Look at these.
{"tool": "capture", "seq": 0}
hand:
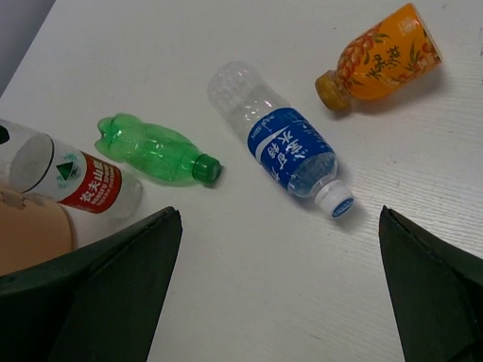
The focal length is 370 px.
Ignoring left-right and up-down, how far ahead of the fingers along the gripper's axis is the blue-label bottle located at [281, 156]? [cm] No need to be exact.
14 cm
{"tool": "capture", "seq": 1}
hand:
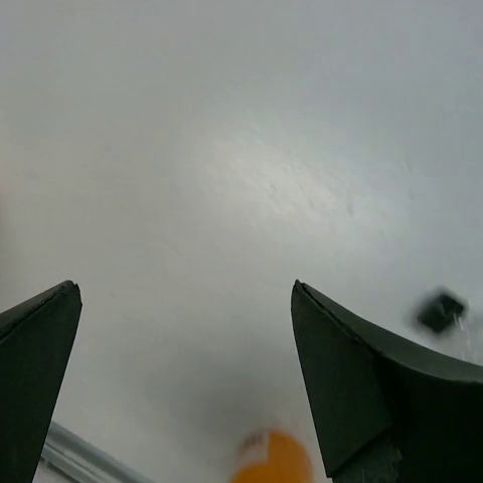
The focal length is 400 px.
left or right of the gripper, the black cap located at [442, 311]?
Right
